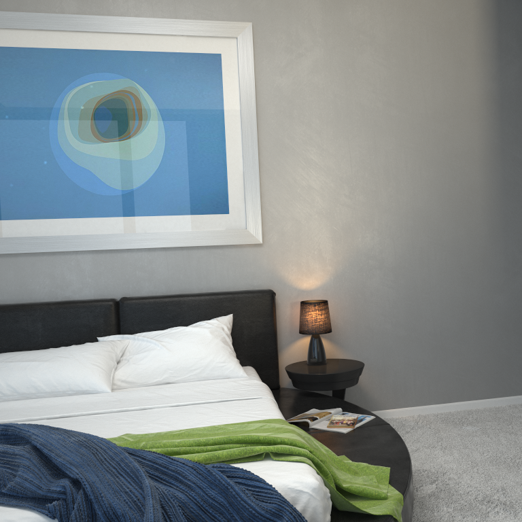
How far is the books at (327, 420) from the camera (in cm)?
310.4
